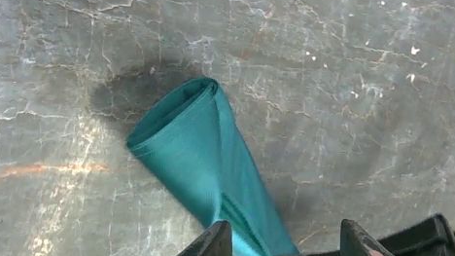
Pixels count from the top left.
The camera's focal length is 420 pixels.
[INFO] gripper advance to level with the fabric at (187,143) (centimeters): 7.4
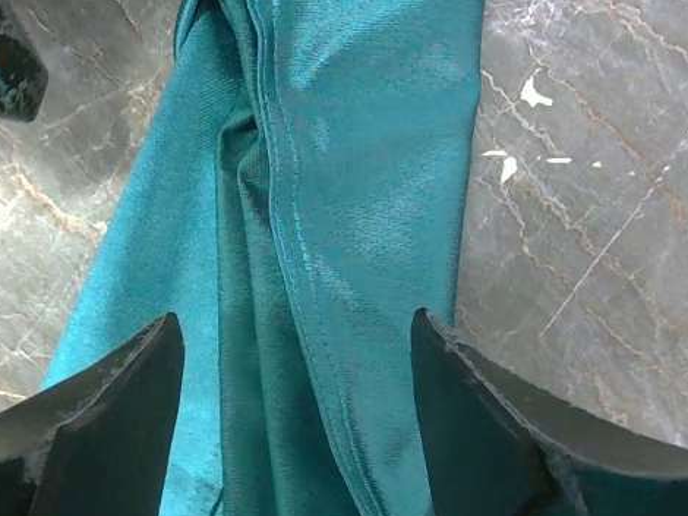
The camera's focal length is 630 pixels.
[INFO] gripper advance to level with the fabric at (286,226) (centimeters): 3.7
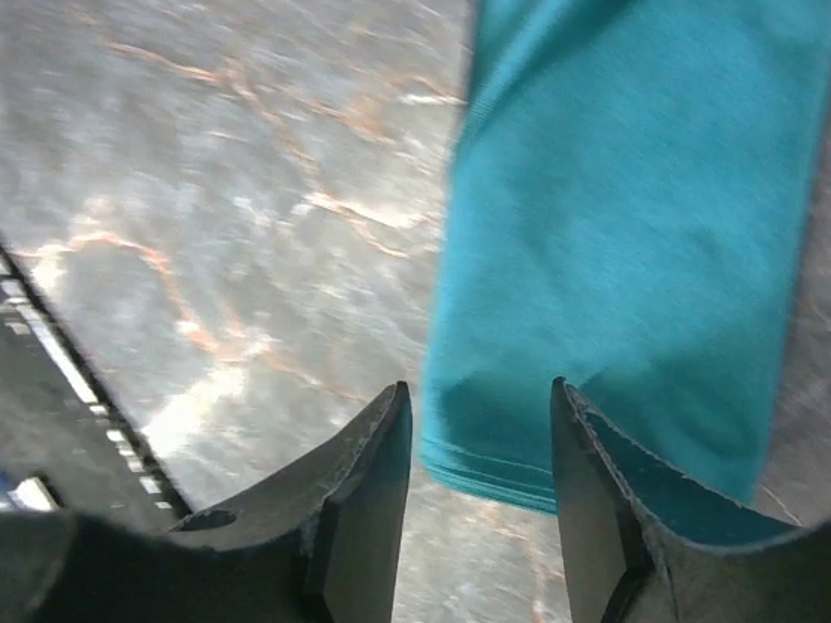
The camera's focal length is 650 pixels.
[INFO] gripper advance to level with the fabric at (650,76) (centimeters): 6.4
